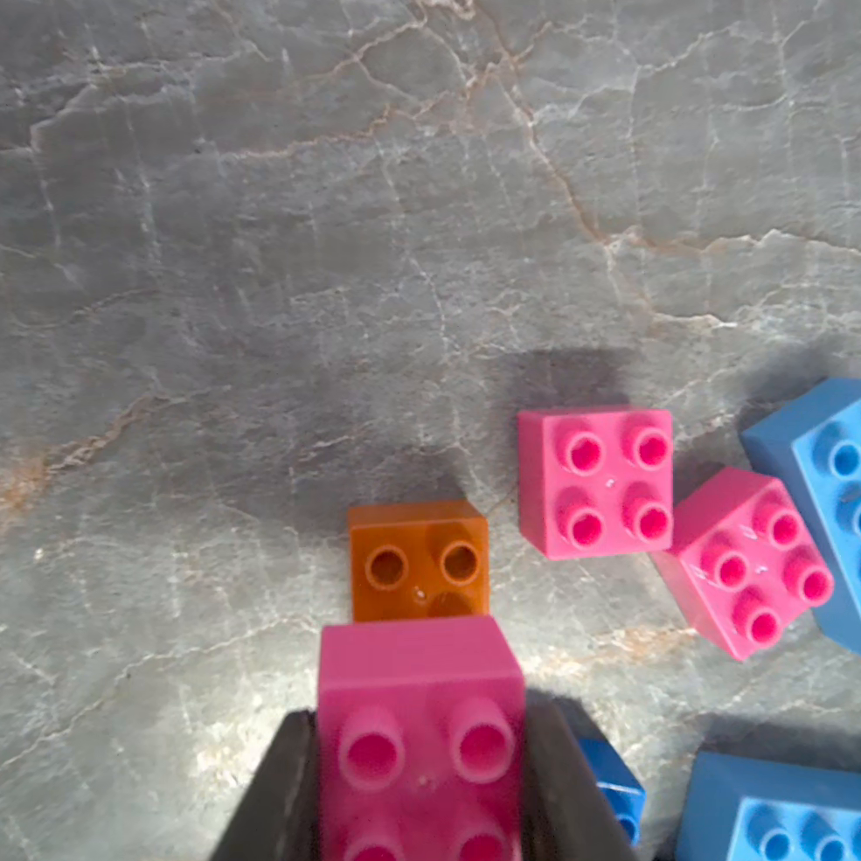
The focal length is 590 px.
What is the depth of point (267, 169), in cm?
14.1
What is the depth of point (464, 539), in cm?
13.1
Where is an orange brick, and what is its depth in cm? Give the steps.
Position in the image: (417, 543)
Endpoints: (350, 564), (487, 556)
Apparent size = sqrt((487 - 350)**2 + (564 - 556)**2) = 137 px
True size ~ 3.0 cm
Distance = focal length * true size / apparent size = 590 * 3.0 / 137 = 12.9 cm
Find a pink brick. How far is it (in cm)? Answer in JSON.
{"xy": [423, 685], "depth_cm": 8.4}
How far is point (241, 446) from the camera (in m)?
0.145
